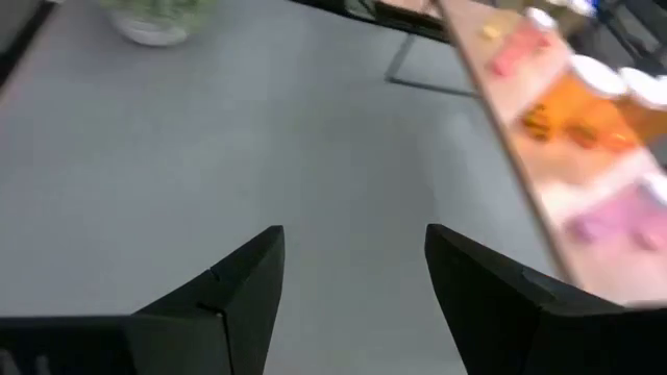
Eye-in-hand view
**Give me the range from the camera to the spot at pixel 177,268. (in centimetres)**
Approximately 29.4 centimetres.

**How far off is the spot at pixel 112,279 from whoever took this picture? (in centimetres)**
Approximately 27.5 centimetres.

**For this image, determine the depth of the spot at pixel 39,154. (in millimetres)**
Approximately 314 millimetres.

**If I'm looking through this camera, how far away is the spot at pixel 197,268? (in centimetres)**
Approximately 30.0 centimetres.

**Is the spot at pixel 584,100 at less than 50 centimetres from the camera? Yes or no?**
Yes.

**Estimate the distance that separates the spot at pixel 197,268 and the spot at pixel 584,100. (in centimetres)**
Approximately 35.7 centimetres.

